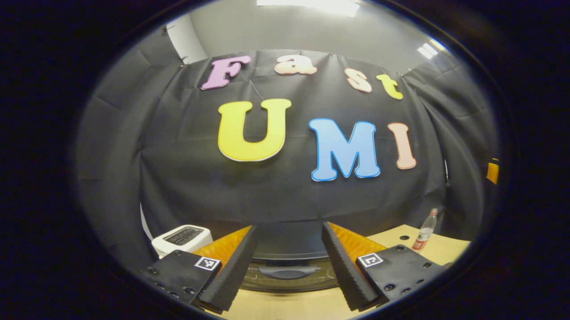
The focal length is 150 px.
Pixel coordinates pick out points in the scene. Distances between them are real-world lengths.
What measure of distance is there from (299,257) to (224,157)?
0.509 meters

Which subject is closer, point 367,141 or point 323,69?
point 367,141

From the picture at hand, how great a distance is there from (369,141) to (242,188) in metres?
0.650

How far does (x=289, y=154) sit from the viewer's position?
1.949 ft

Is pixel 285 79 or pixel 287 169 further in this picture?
pixel 285 79

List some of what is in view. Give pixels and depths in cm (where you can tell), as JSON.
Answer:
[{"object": "white toaster", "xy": [182, 237], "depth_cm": 30.4}, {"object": "wooden table", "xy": [441, 246]}, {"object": "clear plastic bottle", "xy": [425, 231]}, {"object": "electric oven", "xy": [285, 262], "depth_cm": 22.9}]

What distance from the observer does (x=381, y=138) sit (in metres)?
0.624

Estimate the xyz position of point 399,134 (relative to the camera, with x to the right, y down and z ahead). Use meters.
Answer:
(0.676, -0.190, 0.628)

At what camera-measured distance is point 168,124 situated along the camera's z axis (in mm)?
581

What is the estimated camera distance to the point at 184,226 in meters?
0.377

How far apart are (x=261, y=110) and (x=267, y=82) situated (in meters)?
0.230

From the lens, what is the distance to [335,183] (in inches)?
22.98

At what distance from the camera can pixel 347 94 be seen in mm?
666

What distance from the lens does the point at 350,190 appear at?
57.9 cm

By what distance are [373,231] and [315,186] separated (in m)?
0.432

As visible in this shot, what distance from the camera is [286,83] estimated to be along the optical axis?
0.670 metres

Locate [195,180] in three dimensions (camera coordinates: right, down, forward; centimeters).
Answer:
(-41.0, 9.1, 55.1)

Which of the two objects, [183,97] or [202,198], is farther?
[183,97]
